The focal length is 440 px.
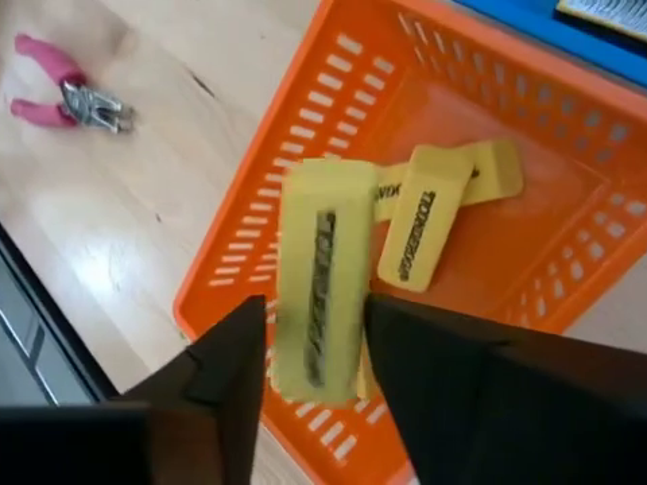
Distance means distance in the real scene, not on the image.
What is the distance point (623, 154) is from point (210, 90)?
196 mm

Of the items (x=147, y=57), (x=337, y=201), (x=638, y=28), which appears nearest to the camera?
(x=337, y=201)

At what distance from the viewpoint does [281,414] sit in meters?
0.174

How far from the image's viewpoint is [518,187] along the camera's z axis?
16.6cm

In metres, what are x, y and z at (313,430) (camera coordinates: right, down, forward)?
(-0.004, 0.075, 0.175)

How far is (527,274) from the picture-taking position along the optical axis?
170mm

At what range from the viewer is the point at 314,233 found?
0.100m

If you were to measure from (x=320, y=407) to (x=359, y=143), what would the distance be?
0.376 ft

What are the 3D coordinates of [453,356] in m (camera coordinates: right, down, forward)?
(0.020, 0.017, 0.069)

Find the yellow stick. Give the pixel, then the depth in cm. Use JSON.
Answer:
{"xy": [321, 297], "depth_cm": 10.3}

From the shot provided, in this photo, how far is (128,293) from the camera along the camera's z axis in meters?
0.299

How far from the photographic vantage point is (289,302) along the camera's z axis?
0.105m

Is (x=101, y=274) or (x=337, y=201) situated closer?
(x=337, y=201)

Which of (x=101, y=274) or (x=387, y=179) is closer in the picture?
(x=387, y=179)

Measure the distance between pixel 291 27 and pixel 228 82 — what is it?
46mm

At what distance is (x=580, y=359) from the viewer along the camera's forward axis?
55 millimetres

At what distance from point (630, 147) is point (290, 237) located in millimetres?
94

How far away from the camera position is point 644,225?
10.7 cm
